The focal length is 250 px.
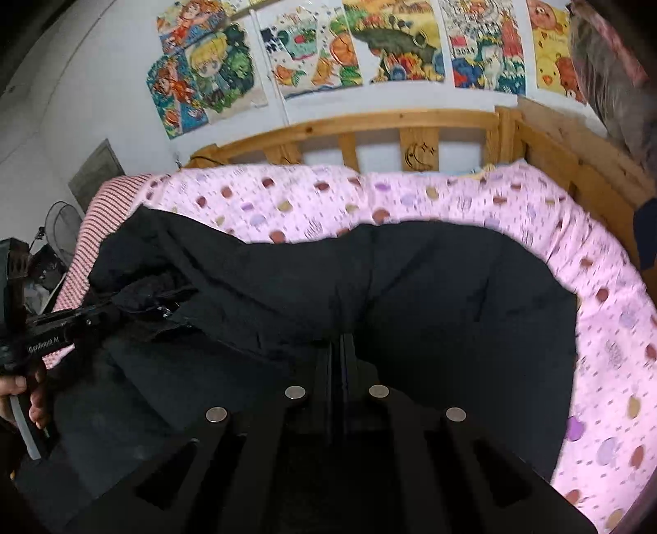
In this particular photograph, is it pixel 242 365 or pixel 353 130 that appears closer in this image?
pixel 242 365

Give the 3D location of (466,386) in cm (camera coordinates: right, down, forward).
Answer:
(6.7, 5.3, 10.4)

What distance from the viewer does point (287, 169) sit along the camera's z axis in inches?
14.05

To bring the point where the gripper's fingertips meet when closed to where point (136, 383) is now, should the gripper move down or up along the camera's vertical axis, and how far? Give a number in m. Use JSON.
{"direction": "down", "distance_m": 0.045}

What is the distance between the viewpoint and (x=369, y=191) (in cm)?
28.7

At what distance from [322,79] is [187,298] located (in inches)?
29.29

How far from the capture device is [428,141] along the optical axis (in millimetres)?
625

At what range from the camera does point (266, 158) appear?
786 mm

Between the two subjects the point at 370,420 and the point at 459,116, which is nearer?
the point at 370,420

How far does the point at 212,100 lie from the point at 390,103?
1.987 feet

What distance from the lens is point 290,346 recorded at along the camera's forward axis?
0.143 m

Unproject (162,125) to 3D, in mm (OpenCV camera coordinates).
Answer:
(-699, -634, 743)

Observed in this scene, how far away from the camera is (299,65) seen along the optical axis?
56.2 cm

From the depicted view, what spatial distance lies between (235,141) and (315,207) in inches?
26.90

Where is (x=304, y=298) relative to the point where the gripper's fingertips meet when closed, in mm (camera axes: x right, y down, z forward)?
(-17, -23, 28)

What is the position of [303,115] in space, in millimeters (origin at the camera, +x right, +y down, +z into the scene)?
(-87, -516, 692)

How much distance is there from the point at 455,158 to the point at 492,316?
0.728 m

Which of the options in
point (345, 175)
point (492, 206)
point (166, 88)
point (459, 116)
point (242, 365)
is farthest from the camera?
point (166, 88)

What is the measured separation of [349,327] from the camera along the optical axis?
0.485ft

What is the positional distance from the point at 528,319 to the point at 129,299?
312 mm

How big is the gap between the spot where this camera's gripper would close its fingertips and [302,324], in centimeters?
2.7

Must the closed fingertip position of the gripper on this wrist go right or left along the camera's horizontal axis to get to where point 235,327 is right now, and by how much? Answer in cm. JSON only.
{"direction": "left", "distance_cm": 6.1}

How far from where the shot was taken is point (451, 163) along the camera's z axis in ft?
2.220

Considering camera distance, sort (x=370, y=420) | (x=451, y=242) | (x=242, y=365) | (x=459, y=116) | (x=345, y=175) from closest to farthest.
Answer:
(x=370, y=420) < (x=242, y=365) < (x=451, y=242) < (x=345, y=175) < (x=459, y=116)

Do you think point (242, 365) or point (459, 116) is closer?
point (242, 365)

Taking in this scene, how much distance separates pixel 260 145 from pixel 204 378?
2.604 feet

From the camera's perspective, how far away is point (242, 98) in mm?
660
